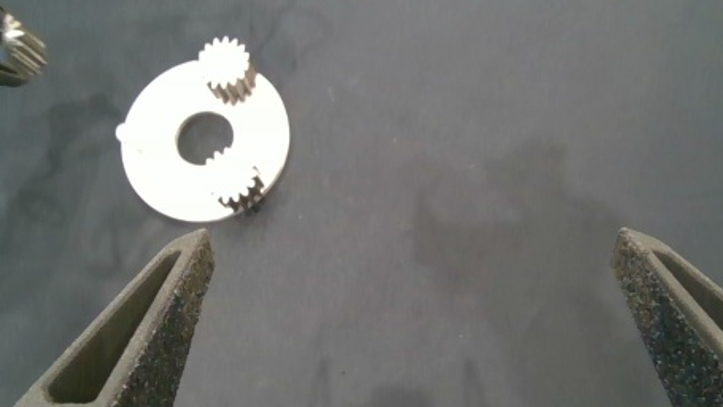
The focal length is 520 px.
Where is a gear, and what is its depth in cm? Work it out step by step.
Pixel: (224, 56)
Opposite edges: (207, 78), (250, 61)
Size in the image = sqrt((250 - 207)^2 + (78 - 61)^2) = 46 px
True size ≈ 3.6 cm
Depth = focal length * true size / size in the image = 520 * 3.6 / 46 = 40.7 cm
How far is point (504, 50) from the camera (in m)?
0.422
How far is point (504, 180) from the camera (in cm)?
40.1
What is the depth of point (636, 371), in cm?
36.8
